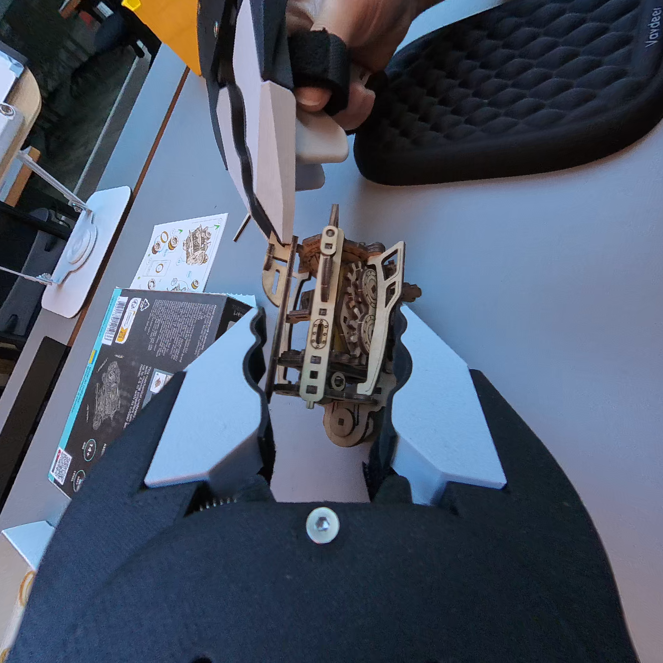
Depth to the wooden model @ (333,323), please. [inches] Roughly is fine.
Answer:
5 inches or so.
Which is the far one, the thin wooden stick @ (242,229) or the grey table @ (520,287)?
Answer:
Probably the thin wooden stick.
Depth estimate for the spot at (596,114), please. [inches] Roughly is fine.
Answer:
About 6 inches.
